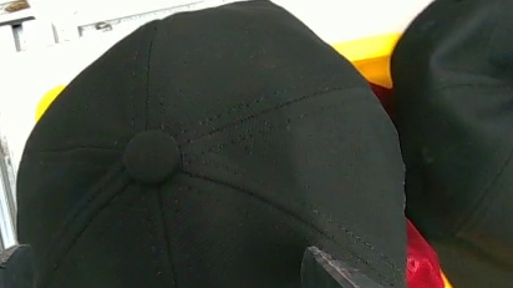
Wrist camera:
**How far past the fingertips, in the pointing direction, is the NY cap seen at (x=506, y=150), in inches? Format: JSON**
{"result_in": 3.8}

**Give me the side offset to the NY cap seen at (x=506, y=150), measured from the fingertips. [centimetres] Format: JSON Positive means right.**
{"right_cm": 16.7}

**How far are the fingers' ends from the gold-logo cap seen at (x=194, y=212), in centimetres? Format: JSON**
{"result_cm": 1.7}

